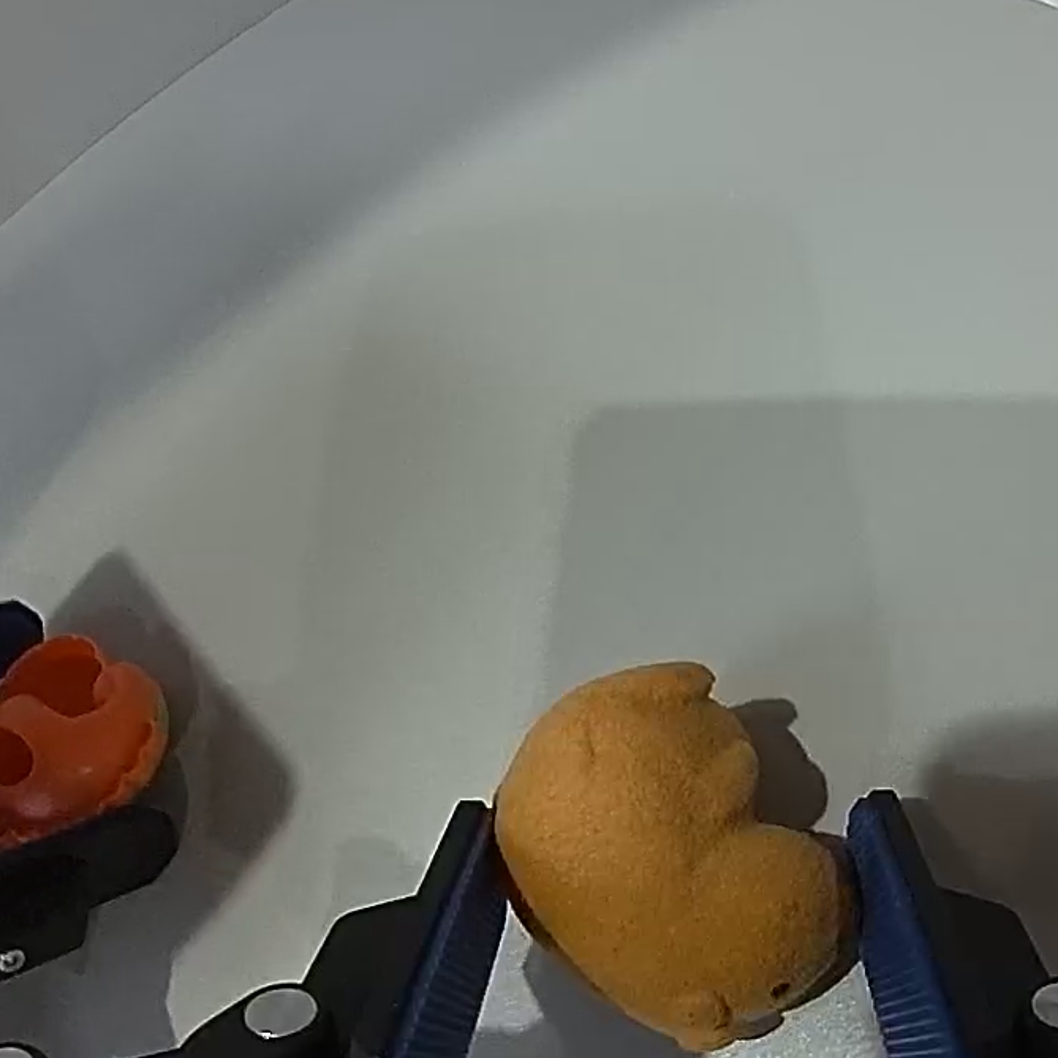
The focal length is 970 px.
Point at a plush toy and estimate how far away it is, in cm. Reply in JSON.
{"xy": [644, 872], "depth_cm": 9.7}
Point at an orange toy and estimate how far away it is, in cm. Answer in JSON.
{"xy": [64, 744], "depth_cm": 14.1}
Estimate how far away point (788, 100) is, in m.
0.212
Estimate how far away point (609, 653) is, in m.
0.152
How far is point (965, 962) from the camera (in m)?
0.082
